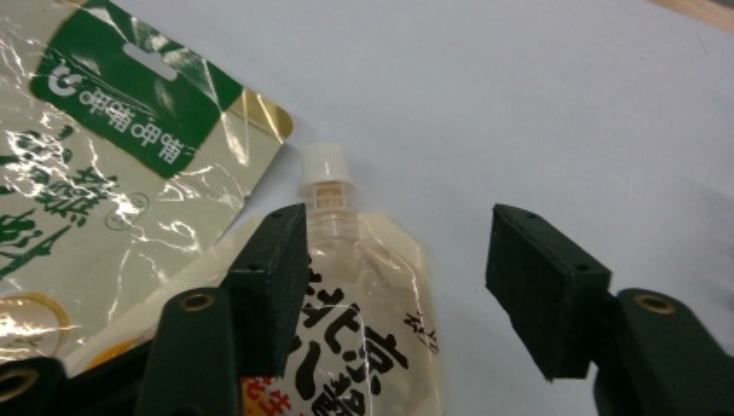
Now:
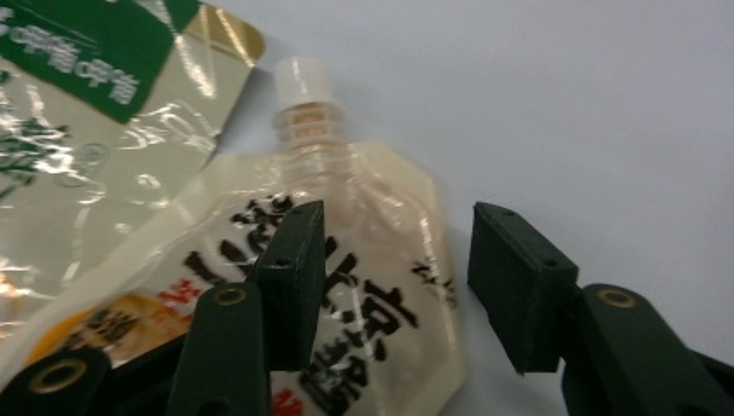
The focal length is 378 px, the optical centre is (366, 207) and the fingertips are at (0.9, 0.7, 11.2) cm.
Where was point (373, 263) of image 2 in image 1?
[373, 313]
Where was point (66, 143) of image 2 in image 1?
[115, 191]
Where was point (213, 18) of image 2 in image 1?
[252, 101]
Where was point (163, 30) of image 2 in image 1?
[211, 107]
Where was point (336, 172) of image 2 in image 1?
[347, 237]
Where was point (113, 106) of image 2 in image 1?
[159, 163]
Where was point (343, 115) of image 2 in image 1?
[356, 191]
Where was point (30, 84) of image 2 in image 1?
[89, 138]
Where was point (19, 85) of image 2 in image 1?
[80, 139]
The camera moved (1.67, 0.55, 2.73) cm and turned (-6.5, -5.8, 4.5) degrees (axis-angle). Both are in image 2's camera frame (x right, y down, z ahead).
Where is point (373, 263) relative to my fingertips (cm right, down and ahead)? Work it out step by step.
In image 1: (373, 313)
Lens distortion: small
Without the rotation = (373, 313) rotated by (6.5, 5.8, -4.5) degrees = (417, 266)
Shift in x = 417 - 373 = 44 px
Pixels from centre = 417 - 366 = 51 px
Depth = (focal length * move right - pixels from centre * move ahead) / shift = (378 * 1.67 - 51 * 2.73) / 44 = (631.26 - 139.23) / 44 = 492.03 / 44 = 11.2 cm
Right of the camera = (x - centre x) * depth / focal length = (373 - 366) * 11.2 / 378 = 0.2 cm
Down from the camera = (y - centre y) * depth / focal length = (263 - 207) * 11.2 / 378 = 1.7 cm
From the fingertips = (right, down, depth) - fingertips = (0.2, 1.7, 11.2) - (0.9, 0.7, 11.2) = (-0.7, 1.0, 0.0) cm
If I closed now, would that point be between the fingertips? yes
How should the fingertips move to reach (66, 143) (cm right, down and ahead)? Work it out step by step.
In image 1: (115, 191)
Lens distortion: small
Without the rotation = (115, 191) rotated by (6.5, 5.8, -4.5) degrees = (163, 167)
Shift in x = 163 - 66 = 97 px
Pixels from centre = 163 - 366 = -203 px
Depth = (focal length * move right - pixels from centre * move ahead) / shift = (378 * 1.67 - (-203) * 2.73) / 97 = (631.26 - (-554.19)) / 97 = 1185.45 / 97 = 12.2 cm
Right of the camera = (x - centre x) * depth / focal length = (66 - 366) * 12.2 / 378 = -9.7 cm
Down from the camera = (y - centre y) * depth / focal length = (143 - 207) * 12.2 / 378 = -2.1 cm
From the fingertips = (right, down, depth) - fingertips = (-9.7, -2.1, 12.2) - (0.9, 0.7, 11.2) = (-10.6, -2.8, 1.0) cm
If I closed now, would that point be between the fingertips? no
